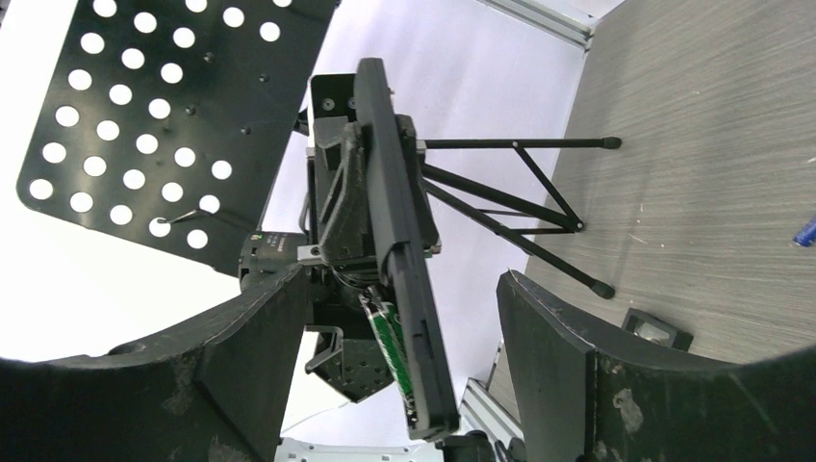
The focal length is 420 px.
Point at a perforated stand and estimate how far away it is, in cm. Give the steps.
Position in the image: (182, 72)
Endpoints: (58, 63), (287, 139)
Size in pixels = √((287 − 58)² + (139 − 63)²) = 241 px
True size ≈ 25.7 cm
Distance = focal length × true size ÷ size in pixels = 420 × 25.7 ÷ 241 = 44.8 cm
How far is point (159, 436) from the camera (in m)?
0.063
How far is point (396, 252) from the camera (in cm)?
13.2
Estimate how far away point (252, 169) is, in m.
0.482
